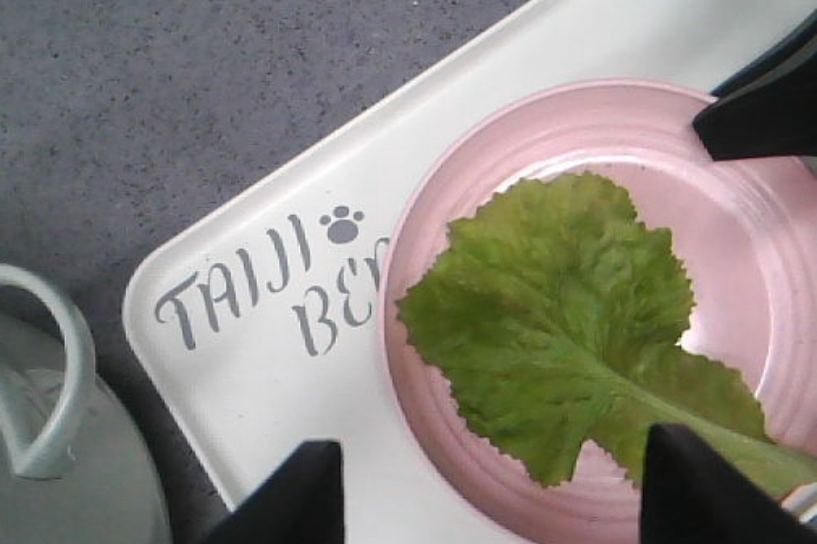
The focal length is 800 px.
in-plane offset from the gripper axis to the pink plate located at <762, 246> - right: 130 mm, then down: 48 mm
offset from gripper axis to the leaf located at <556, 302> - right: 33 mm, then down: 63 mm
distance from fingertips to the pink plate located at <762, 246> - 283 mm
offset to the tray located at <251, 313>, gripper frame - left: 108 mm, then down: 80 mm, then forward: 247 mm
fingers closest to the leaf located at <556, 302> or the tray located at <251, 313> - the leaf
